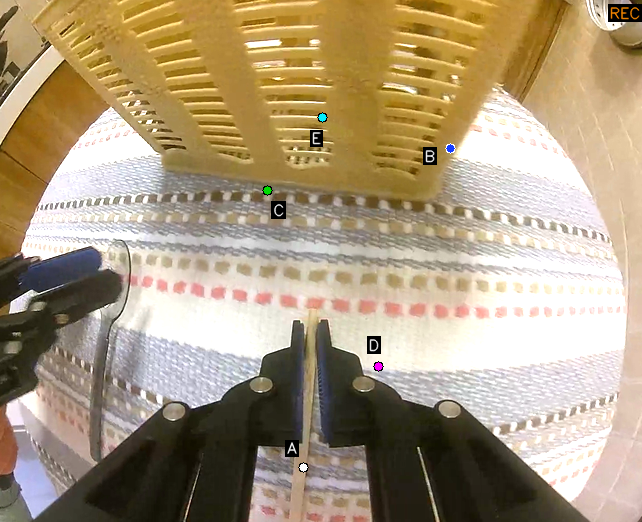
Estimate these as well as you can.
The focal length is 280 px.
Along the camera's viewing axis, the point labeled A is 11.4 cm out.
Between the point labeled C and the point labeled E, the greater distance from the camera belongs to the point labeled C.
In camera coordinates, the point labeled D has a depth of 12.6 cm.
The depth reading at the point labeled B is 10.2 cm.
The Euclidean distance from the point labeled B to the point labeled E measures 5.5 cm.
